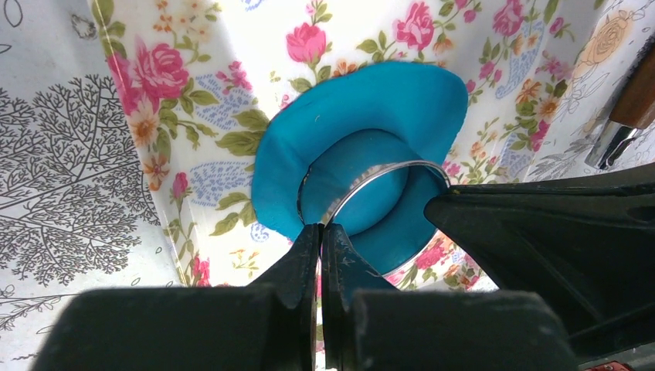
Q: the depth at the spot at 217,257? [inches] Digits only.
A: 6.5
Q: between the spot at 179,236 and the spot at 282,214 which is further from camera
A: spot at 282,214
Q: Is the separation between the spot at 441,276 and the camera under 8 inches? (yes/no)
A: no
Q: which one closer to camera, the spot at 129,209 or the spot at 638,42?
A: spot at 129,209
Q: How far from the spot at 282,214 is the spot at 129,209? [inches] Digits only.
A: 2.6
